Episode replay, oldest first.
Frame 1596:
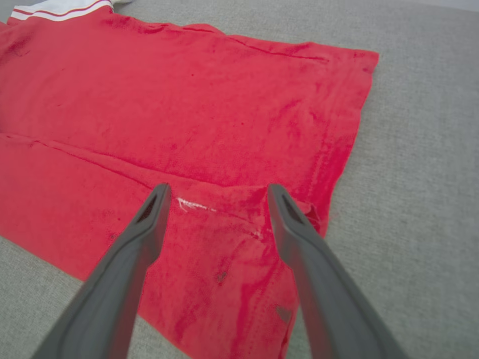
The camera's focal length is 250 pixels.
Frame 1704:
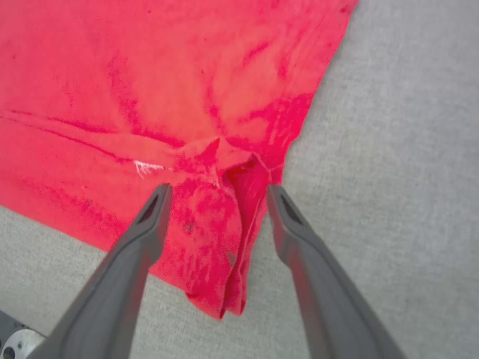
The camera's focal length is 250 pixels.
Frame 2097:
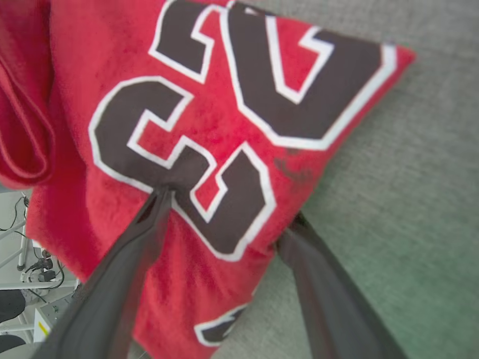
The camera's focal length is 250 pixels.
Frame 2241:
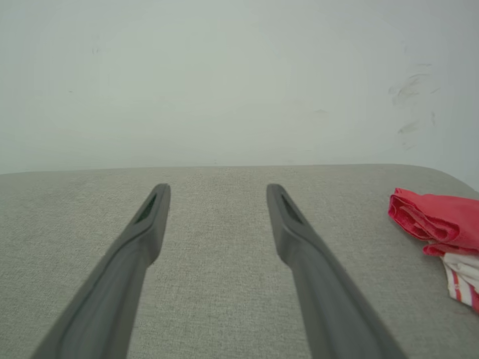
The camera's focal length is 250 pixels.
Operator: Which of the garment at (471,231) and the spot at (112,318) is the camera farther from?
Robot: The garment at (471,231)
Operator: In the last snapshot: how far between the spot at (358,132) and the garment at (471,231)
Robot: Approximately 430 mm
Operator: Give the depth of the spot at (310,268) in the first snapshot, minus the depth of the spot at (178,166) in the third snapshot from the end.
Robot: -78 mm
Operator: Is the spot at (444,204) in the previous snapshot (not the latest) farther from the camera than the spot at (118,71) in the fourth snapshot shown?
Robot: No
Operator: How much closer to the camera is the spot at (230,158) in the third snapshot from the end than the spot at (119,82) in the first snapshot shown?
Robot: 68 mm
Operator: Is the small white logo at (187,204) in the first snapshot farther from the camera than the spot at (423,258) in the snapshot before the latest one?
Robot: Yes
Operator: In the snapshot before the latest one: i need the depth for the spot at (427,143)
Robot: Approximately 71 mm
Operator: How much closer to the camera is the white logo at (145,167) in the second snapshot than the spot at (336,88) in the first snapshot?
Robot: 34 mm
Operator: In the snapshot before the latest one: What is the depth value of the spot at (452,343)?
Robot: Approximately 75 mm
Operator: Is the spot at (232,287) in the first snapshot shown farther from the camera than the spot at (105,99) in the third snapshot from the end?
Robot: No
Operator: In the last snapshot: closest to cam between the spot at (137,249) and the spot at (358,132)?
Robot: The spot at (137,249)
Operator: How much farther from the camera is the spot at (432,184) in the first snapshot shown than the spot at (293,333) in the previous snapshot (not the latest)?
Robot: 59 mm
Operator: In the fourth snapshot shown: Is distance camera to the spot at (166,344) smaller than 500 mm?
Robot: Yes
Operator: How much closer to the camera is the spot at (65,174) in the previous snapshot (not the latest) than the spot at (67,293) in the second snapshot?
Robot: 37 mm
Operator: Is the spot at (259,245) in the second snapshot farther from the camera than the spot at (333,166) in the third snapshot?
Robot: Yes
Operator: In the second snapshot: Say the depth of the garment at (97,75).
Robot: Approximately 169 mm
